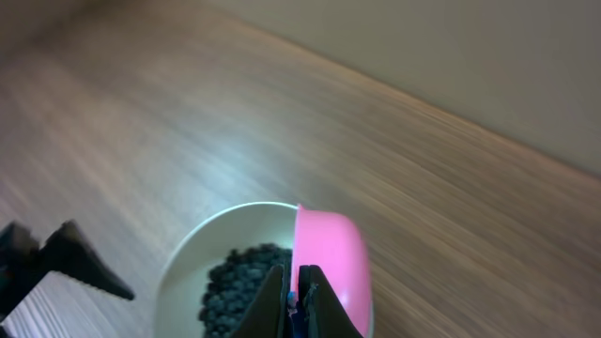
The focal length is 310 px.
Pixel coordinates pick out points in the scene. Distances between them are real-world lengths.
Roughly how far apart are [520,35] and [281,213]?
0.288 meters

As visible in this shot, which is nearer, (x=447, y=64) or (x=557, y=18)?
(x=557, y=18)

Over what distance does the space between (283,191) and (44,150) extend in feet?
1.312

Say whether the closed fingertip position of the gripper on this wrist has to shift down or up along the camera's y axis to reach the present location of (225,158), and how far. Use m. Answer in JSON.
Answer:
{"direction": "up", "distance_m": 0.049}

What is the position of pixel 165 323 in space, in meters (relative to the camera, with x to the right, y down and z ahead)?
(-0.106, 0.125, 0.244)

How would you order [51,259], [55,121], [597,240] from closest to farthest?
[51,259] → [597,240] → [55,121]

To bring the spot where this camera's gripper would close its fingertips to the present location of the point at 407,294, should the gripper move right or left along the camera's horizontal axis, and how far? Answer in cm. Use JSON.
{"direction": "right", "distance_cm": 11.2}

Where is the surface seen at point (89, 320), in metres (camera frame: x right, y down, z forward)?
(-0.235, 0.172, 0.340)

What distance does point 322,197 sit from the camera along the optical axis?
374mm

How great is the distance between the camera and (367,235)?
344mm

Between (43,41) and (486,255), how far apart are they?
0.878 metres

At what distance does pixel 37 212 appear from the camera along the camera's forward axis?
0.423 m

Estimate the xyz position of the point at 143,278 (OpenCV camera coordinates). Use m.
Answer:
(-0.181, 0.129, 0.356)

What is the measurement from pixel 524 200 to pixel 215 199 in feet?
1.198

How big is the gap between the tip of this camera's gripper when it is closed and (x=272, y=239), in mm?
213

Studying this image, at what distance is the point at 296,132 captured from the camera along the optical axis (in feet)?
1.404

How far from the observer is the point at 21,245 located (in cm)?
19.5

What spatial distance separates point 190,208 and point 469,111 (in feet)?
1.262

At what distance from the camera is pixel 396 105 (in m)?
0.426

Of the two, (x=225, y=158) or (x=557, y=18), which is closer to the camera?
(x=557, y=18)

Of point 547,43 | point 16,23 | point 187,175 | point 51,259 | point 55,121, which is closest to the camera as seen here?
point 51,259

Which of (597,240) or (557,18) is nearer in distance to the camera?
(557,18)

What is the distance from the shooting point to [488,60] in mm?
331

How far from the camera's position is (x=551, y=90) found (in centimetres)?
31.2

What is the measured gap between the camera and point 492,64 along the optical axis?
332 mm

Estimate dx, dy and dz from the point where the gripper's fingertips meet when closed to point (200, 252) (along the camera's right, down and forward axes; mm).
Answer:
(-88, 42, 183)

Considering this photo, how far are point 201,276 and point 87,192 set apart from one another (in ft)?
0.857
